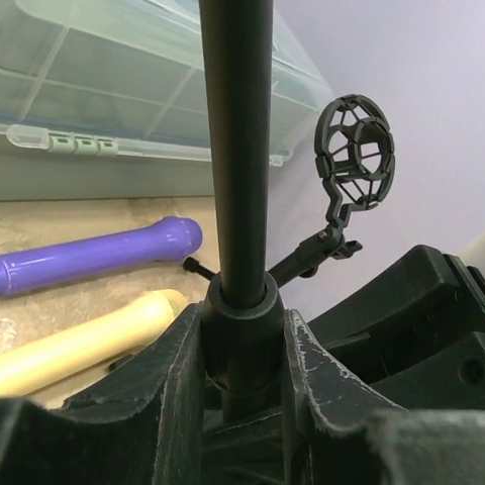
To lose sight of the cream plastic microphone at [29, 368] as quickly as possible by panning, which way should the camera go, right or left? right
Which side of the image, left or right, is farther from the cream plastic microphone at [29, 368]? right
